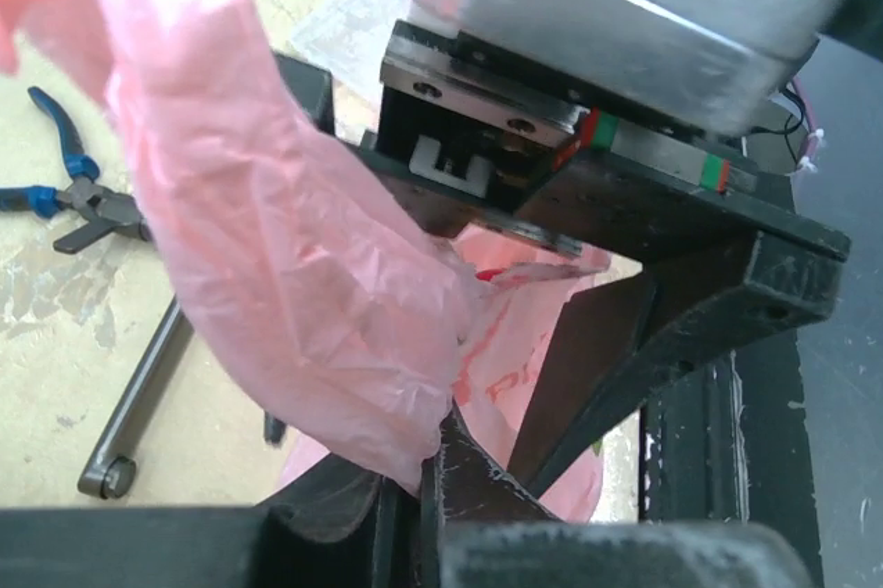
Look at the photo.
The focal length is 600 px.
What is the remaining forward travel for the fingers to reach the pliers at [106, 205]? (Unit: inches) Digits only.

10.1

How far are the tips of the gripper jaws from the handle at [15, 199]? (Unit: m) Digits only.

0.432

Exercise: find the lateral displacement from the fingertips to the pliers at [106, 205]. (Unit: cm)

left by 24.5

